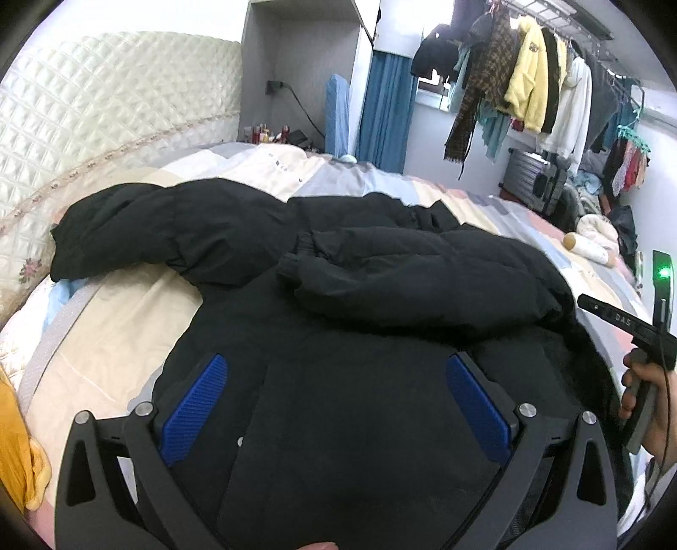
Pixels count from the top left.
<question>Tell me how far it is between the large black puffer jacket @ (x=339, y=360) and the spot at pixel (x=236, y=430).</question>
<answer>0.112 m</answer>
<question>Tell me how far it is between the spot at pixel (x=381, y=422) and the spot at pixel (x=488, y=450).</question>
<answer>0.129 m</answer>
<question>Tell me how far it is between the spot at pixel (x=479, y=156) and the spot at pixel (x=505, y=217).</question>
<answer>1.590 m</answer>
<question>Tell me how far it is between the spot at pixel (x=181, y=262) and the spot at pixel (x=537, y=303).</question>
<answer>0.451 m</answer>
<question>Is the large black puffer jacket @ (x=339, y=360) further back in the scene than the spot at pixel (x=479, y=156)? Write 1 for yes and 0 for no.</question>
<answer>0</answer>
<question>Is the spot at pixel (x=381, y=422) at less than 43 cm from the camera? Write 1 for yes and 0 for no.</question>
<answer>1</answer>
